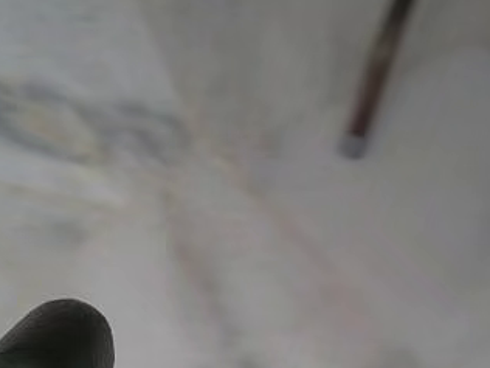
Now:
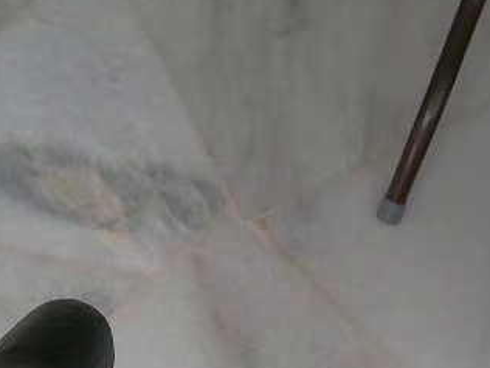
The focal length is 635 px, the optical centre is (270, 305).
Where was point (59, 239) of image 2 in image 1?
[34, 173]
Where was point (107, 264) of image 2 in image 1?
[79, 197]
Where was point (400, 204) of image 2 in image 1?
[361, 138]
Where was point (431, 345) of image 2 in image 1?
[391, 279]
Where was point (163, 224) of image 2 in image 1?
[133, 158]
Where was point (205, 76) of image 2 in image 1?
[178, 16]
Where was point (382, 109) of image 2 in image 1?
[349, 48]
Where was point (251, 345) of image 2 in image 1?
[215, 276]
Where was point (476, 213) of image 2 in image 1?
[440, 150]
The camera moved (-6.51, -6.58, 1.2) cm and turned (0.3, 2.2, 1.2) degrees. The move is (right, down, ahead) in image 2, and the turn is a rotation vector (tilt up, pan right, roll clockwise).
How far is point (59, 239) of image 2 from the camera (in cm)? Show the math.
Same point in image 1: (34, 173)
Lens distortion: small
With the camera's turn undone = (34, 173) rotated by (-0.3, -2.2, -1.2) degrees = (3, 180)
Parallax in y = 180 - 239 = -59 px
Pixels from centre = 180 - 305 = -125 px
Depth = (focal length · move down - pixels from centre · move ahead) / parallax = (635 · (-6.58) - (-125) · 1.2) / (-59) = (-4178.3 - (-150)) / (-59) = -4028.3 / (-59) = 68.3 cm
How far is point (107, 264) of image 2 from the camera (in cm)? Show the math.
Same point in image 1: (79, 197)
Lens distortion: small
With the camera's turn undone = (79, 197) rotated by (-0.3, -2.2, -1.2) degrees = (50, 203)
Parallax in y = 203 - 264 = -61 px
Pixels from centre = 203 - 305 = -102 px
Depth = (focal length · move down - pixels from centre · move ahead) / parallax = (635 · (-6.58) - (-102) · 1.2) / (-61) = (-4178.3 - (-122.4)) / (-61) = -4055.9 / (-61) = 66.5 cm
